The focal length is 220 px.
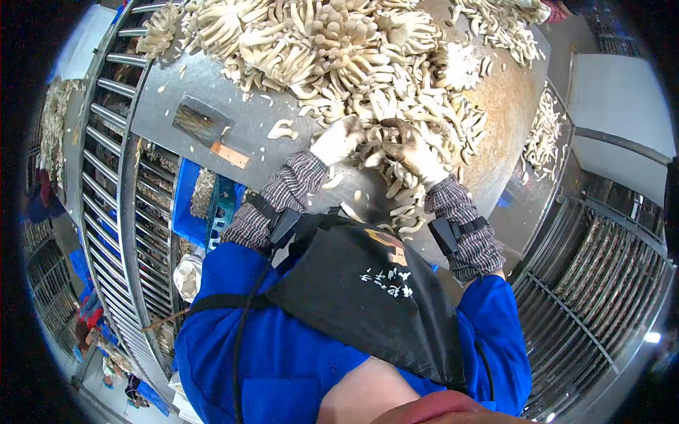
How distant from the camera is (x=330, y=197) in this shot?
57.6 cm

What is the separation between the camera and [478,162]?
59.1 centimetres

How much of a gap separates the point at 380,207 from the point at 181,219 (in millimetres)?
1271

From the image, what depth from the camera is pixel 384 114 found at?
18.11 inches

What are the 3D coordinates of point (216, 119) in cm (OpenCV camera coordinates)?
(-34.9, -23.8, 44.3)

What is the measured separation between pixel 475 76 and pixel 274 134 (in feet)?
1.73

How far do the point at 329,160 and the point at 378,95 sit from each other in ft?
0.73

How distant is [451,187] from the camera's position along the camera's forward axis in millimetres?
364

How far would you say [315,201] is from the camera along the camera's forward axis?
578mm

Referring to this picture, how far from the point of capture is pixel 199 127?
446 mm

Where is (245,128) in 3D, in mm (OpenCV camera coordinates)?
(-274, -215, 484)

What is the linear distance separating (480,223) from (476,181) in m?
0.34

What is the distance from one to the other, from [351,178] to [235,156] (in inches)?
12.26

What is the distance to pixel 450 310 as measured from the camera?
0.27m

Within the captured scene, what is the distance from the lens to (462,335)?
0.21 metres

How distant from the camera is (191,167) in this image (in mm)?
1003

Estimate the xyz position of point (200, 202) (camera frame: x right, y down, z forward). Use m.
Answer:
(-1.012, -0.065, 1.197)

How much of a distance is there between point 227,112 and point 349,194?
404mm
